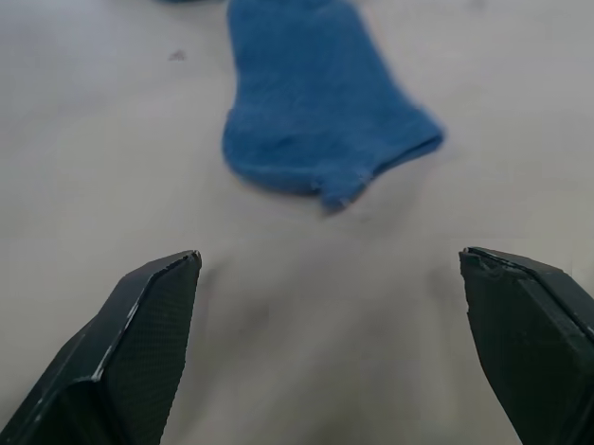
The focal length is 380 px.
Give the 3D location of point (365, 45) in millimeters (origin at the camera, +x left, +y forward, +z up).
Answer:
(-36, 193, 93)

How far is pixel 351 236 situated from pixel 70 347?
0.286ft

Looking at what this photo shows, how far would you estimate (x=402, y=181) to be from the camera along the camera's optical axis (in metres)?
0.14

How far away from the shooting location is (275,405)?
9.4cm

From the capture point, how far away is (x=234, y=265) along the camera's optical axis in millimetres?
117

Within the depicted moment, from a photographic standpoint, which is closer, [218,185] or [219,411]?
[219,411]

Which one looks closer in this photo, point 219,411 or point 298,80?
point 219,411

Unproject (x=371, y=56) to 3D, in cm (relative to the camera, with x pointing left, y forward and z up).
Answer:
(-3.8, 18.9, 8.5)

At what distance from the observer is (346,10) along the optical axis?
8.23 inches

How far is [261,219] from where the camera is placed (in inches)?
5.06

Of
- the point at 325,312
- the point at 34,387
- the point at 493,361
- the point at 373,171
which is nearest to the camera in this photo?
the point at 34,387

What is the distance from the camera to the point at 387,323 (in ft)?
0.35

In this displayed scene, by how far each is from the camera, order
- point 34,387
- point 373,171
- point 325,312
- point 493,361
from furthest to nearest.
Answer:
point 373,171
point 325,312
point 493,361
point 34,387

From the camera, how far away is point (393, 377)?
3.88 inches

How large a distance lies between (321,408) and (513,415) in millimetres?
44

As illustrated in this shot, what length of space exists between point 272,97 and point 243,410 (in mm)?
129

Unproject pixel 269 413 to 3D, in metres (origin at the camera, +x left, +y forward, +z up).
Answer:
(0.007, 0.093, -0.048)

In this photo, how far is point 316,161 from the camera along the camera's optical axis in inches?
5.74

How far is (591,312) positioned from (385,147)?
4.06 inches

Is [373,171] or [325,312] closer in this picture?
[325,312]

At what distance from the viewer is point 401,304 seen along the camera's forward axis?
0.360 ft

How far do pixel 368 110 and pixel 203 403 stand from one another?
134mm
